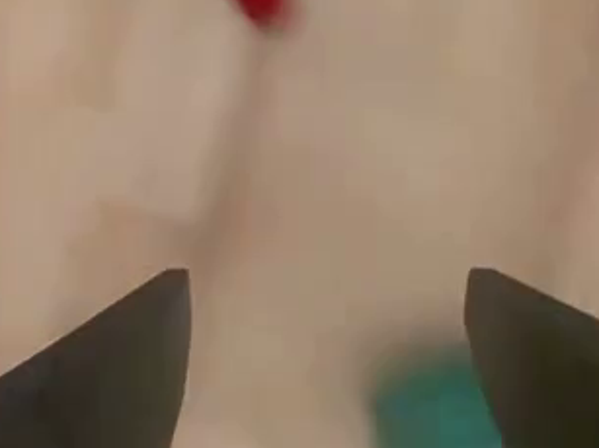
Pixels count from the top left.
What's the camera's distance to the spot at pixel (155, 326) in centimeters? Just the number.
8.2
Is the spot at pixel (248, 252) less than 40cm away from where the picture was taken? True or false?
True
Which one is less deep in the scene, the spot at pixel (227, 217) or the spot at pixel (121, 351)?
spot at pixel (121, 351)
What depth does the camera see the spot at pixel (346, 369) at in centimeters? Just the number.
25.3
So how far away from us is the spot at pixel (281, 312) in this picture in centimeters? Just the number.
25.0
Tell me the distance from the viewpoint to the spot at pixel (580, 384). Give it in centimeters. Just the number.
7.6
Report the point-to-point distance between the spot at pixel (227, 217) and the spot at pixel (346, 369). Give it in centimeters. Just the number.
7.6
